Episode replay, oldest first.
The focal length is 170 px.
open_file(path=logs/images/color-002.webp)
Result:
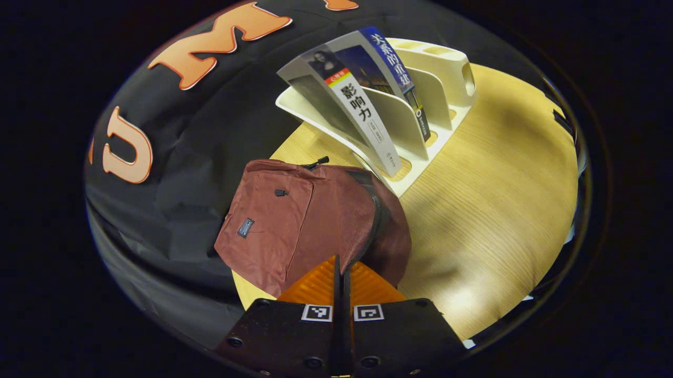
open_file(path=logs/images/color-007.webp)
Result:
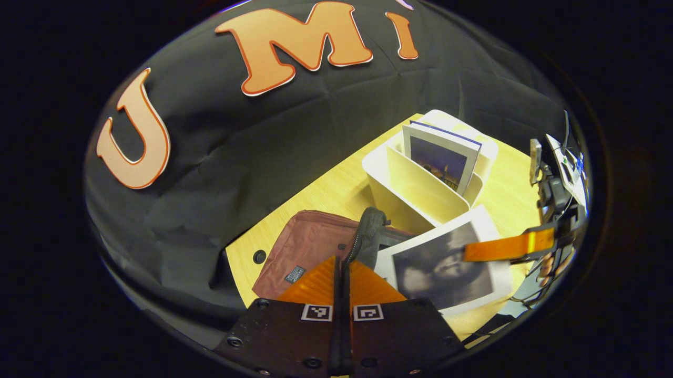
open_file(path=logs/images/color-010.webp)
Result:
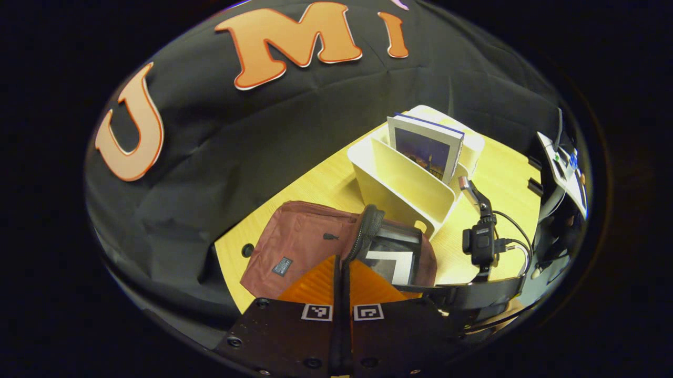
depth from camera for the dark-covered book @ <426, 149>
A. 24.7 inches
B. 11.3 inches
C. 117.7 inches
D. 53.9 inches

B

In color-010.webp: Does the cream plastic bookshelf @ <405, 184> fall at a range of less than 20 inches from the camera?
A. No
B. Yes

B

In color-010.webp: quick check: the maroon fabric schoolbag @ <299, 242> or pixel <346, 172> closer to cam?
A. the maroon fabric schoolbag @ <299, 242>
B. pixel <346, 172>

A

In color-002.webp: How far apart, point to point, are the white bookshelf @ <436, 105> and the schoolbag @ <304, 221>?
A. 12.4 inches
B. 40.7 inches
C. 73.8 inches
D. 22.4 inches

A

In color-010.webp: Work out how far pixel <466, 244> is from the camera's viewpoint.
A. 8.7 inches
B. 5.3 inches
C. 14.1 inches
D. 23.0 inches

B

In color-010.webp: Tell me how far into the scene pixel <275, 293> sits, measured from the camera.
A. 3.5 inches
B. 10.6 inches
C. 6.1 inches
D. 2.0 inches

B

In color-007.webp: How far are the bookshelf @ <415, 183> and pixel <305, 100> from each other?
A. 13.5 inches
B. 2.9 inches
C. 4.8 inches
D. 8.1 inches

A

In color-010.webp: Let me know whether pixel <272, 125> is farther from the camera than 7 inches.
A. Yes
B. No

A

